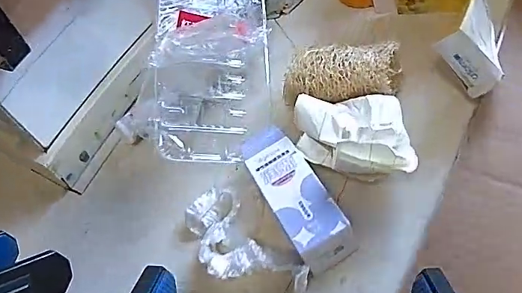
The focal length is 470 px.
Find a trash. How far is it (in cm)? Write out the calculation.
Position in the image: (362, 139)
Edge pixels: (302, 136), (408, 137)
Span in pixels = sqrt((408 - 302)^2 + (137 - 136)^2) = 106 px
True span: about 7.5 cm
Distance = focal length * true span / span in pixels = 470 * 7.5 / 106 = 33.3 cm
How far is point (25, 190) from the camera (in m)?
0.475
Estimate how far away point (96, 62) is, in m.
0.450
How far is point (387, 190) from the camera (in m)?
0.343
